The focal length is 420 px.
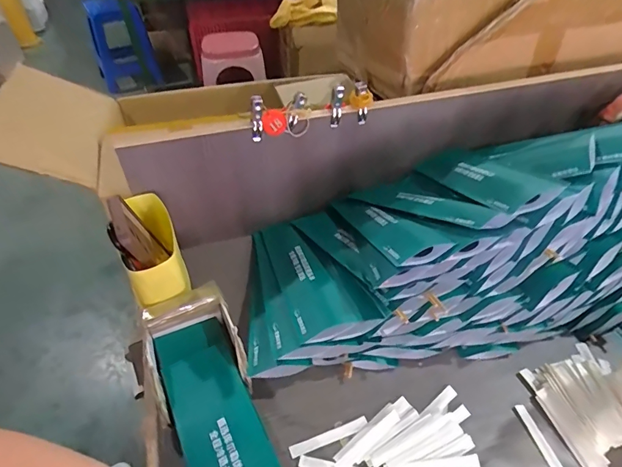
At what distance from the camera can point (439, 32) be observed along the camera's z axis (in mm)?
670

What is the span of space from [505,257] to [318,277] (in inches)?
9.00

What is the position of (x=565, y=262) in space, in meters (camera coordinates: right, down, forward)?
(0.298, 0.034, 0.488)

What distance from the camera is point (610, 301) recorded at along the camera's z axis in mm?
523

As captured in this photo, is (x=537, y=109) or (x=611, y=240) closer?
(x=611, y=240)

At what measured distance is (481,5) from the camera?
668 mm

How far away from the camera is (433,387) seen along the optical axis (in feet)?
1.64

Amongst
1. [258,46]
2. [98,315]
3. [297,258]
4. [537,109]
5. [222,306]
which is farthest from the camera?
[258,46]

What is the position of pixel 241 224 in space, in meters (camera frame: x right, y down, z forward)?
(-0.115, -0.015, 0.688)

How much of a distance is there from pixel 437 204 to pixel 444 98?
0.604ft

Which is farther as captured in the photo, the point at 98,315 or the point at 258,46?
the point at 258,46

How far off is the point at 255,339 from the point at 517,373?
327 mm

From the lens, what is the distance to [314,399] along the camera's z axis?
0.49 metres

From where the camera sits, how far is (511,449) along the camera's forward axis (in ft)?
1.49

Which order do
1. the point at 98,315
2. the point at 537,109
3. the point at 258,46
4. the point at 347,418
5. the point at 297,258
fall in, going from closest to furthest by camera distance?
the point at 347,418, the point at 297,258, the point at 537,109, the point at 98,315, the point at 258,46

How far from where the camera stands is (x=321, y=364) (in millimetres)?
511

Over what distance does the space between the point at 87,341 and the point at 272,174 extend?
0.98 metres

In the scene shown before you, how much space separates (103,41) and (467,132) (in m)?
2.48

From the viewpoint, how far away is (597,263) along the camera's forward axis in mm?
482

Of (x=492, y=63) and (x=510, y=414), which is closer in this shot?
(x=510, y=414)

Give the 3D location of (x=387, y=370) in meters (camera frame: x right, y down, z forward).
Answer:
(0.095, 0.169, 0.516)

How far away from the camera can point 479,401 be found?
487mm

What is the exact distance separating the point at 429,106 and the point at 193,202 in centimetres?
38.7
